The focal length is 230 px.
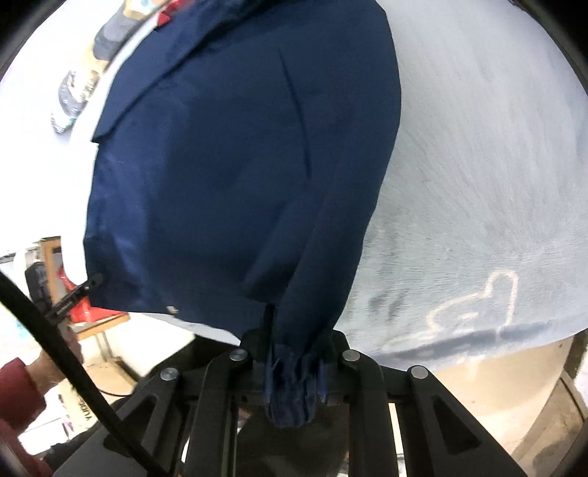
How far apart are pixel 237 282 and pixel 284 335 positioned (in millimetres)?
62

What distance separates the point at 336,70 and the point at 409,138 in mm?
58

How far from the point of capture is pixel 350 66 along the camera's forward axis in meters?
0.090

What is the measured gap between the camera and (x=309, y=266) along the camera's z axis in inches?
4.05

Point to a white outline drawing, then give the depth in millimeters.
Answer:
[477, 305], 104 millimeters

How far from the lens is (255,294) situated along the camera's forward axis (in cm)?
14.4

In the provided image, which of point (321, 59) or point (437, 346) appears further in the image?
point (437, 346)

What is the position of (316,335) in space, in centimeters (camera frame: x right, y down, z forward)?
(1.2, 3.8, 9.7)

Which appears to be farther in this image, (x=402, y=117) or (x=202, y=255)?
(x=202, y=255)

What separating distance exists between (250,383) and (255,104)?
0.479 ft

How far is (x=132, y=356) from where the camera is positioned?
3.582 feet

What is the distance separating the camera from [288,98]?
109mm

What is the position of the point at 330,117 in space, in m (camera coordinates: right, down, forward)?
(0.021, -0.071, 0.103)

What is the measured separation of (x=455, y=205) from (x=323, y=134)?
8.5 cm

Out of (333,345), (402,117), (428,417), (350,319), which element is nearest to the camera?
(428,417)

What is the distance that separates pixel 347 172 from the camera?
99 millimetres

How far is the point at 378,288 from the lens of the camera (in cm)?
13.5

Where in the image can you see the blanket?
(477, 165)

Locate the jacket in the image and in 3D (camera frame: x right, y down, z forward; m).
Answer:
(239, 165), at (-0.032, -0.054, 0.132)

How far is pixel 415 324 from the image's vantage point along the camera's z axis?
128 mm
